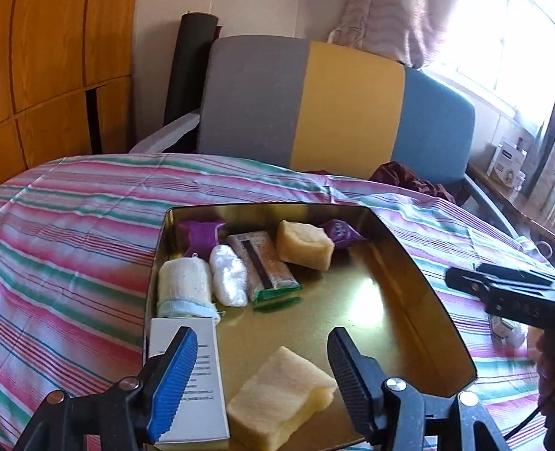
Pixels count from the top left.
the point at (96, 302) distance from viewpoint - 23.7 centimeters
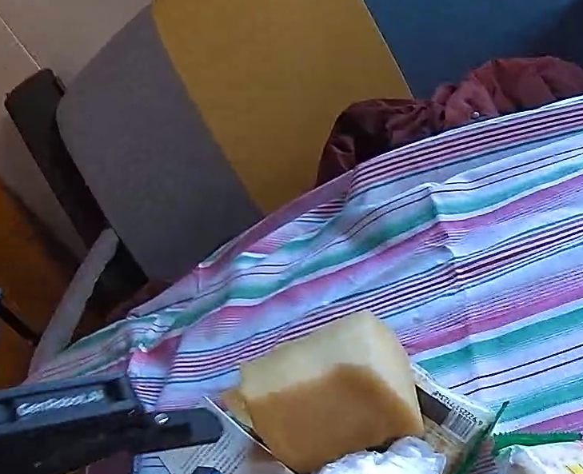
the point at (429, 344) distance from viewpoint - 28.8 centimeters
